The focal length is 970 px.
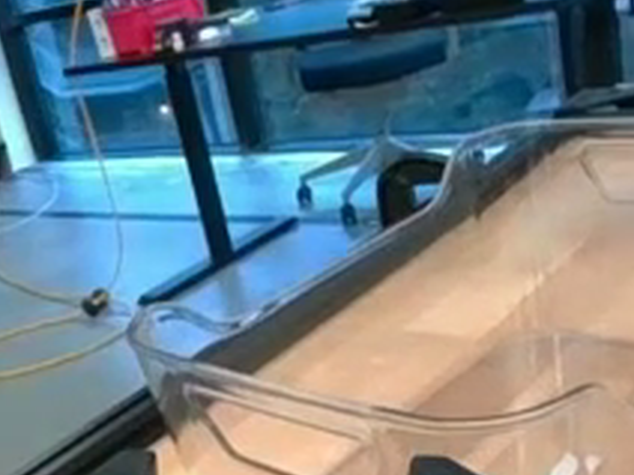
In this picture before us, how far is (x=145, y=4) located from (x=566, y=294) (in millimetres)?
2392

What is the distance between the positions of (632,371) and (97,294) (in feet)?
9.763

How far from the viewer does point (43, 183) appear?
4.977 meters

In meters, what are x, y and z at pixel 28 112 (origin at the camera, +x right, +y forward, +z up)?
(-1.534, 5.047, 0.664)

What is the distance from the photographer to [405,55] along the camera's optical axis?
9.814 feet

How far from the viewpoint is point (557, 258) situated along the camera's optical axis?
61.2 cm

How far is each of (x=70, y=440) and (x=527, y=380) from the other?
0.223 meters

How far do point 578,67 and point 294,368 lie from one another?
2.164 metres

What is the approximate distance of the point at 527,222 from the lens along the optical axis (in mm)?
682

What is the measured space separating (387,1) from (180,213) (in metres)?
1.949

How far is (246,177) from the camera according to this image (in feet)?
13.336

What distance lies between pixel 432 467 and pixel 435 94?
3.673 m

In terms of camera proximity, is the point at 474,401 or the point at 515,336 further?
the point at 515,336

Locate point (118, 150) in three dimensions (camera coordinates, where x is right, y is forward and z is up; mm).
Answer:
(-1009, 4837, 432)

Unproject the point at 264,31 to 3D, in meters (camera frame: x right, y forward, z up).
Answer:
(-0.142, 2.506, 0.516)

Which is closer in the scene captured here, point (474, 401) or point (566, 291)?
point (474, 401)

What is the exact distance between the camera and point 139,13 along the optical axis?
2744 millimetres

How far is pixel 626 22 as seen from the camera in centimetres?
251.5

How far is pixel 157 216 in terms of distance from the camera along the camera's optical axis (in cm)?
406.9

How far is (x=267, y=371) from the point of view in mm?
534
